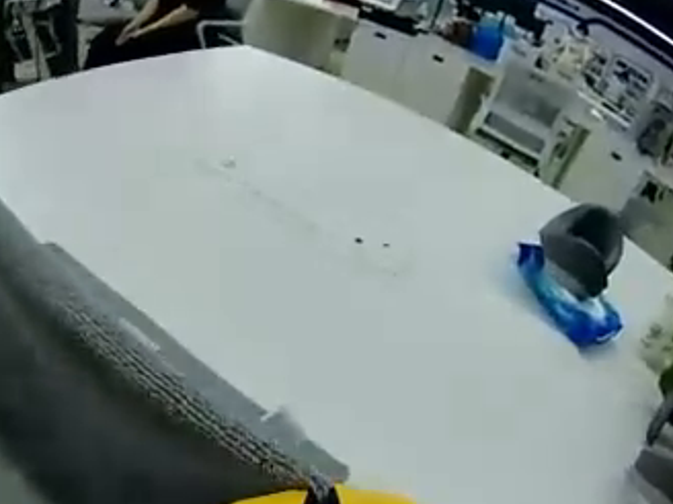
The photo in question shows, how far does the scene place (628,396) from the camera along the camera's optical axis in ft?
1.369

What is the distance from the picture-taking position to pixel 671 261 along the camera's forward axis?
3.033 m

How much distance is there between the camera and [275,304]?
375 millimetres

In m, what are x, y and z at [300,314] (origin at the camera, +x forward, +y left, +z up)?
(0.374, 0.031, -0.054)

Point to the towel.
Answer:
(58, 394)

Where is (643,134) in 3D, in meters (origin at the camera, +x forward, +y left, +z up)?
(2.520, -2.248, 0.924)

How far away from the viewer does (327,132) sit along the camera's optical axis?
0.723m

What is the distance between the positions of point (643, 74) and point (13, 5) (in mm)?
6873

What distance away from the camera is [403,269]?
47.0 cm

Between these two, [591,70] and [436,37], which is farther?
[591,70]

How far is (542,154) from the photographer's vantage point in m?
2.325

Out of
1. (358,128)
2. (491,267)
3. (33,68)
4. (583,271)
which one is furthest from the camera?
(33,68)

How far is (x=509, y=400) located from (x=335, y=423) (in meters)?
0.175

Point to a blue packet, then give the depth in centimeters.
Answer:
(563, 306), 48.0 centimeters

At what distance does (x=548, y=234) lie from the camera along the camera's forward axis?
20.01 inches

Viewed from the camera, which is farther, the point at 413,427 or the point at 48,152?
the point at 48,152

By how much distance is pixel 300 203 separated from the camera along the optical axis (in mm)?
515

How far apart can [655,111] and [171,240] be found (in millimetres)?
3397

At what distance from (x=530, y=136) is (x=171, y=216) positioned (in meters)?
2.409
